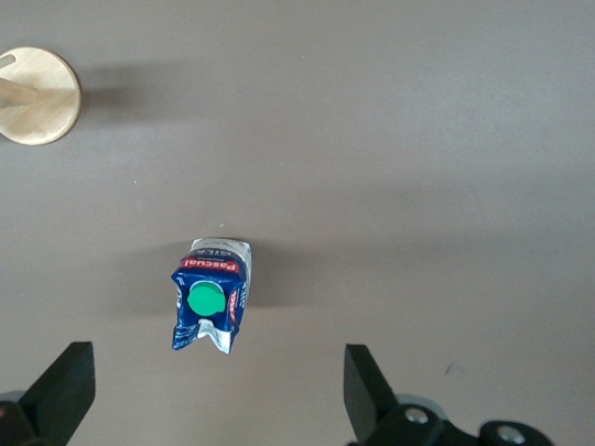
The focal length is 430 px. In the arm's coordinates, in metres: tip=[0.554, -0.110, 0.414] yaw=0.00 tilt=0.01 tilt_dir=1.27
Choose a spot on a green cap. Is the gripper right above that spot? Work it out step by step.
Green cap: pixel (206, 297)
Where the gripper would land: (238, 229)
Gap right in the image ~ -0.026 m
Gap up in the image ~ -0.038 m
Image right, in the arm's axes = (cos(yaw), sin(yaw)) = (cos(0.00), sin(0.00)) = (1.000, 0.000)
Image up, in the arm's axes = (-sin(yaw), cos(yaw)) = (0.000, 1.000)
Move = gap right * image right + gap up * image up = -0.026 * (1.000, 0.000) + (-0.038) * (0.000, 1.000) = (-0.026, -0.038) m
New position = tip + move = (0.554, -0.110) + (-0.026, -0.038) = (0.528, -0.148) m
Distance to move = sqrt((-0.026)**2 + (-0.038)**2) = 0.046 m
Lined up (within 0.02 m)? 0.046 >= 0.02, so no
